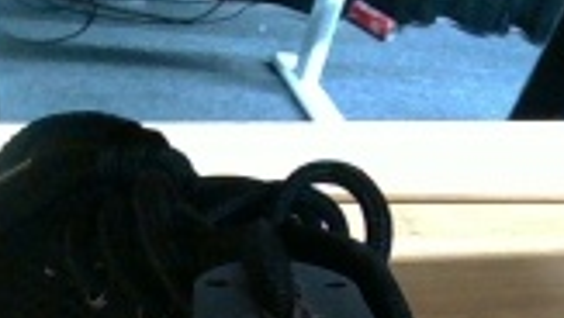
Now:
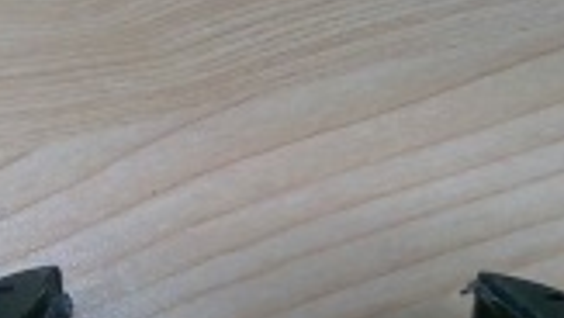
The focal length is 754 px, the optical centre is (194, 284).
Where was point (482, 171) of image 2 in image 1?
out of view
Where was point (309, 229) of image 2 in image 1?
out of view
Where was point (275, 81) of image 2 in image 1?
out of view
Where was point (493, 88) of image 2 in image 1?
out of view
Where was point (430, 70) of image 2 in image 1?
out of view
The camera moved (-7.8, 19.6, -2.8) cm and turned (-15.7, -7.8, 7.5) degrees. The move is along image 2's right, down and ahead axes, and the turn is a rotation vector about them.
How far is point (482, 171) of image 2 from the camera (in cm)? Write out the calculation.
Match in image 1: out of view, so can't triangulate
Depth by eye ≈ 13.7 cm
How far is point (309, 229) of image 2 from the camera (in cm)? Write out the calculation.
Match in image 1: out of view, so can't triangulate
Depth by eye ≈ 12.9 cm
